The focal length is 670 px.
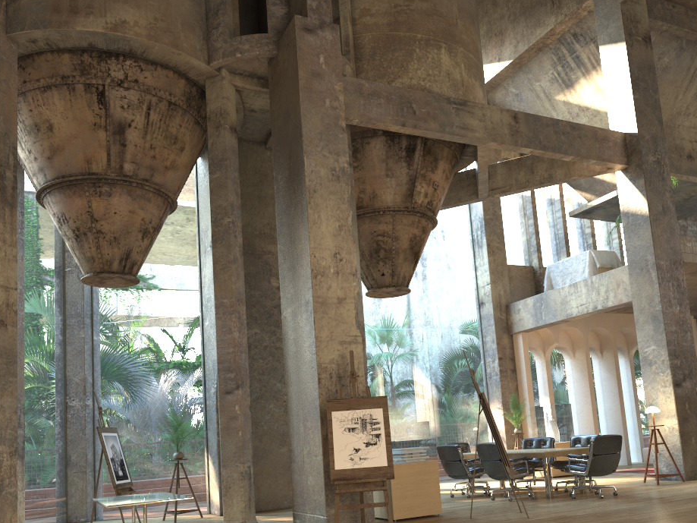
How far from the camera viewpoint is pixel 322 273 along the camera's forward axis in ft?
26.8

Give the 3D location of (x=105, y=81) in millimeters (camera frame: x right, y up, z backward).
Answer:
(-3224, 2352, -9272)

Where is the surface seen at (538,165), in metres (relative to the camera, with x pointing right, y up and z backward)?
(3.68, 1.83, -13.23)

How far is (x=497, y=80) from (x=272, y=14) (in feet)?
27.6

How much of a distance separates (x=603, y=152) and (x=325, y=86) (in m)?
5.93

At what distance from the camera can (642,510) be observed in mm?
7522

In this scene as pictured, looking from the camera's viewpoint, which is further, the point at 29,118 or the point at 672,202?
the point at 672,202

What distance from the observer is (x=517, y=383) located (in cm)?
1548

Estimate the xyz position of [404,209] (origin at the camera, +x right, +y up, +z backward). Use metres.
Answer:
(0.95, 0.86, -11.52)

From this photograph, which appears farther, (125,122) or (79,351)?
(79,351)

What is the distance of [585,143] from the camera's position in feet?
39.8

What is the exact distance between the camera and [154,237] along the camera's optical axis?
1024 centimetres

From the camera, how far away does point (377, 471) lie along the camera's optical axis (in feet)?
23.0

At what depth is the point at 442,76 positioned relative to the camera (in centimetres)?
1115

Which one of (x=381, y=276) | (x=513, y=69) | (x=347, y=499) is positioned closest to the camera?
(x=347, y=499)

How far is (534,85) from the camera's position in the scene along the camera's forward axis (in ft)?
52.9

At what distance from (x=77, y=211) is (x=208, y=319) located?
297 centimetres

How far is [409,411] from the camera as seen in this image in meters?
55.5

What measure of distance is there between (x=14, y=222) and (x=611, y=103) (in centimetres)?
1051

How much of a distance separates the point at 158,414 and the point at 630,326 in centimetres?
3201

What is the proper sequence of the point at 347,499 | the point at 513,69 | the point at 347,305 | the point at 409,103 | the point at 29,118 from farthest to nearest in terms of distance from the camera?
the point at 513,69, the point at 409,103, the point at 29,118, the point at 347,305, the point at 347,499

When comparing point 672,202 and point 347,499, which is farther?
point 672,202

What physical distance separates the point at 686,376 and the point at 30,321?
4132 centimetres
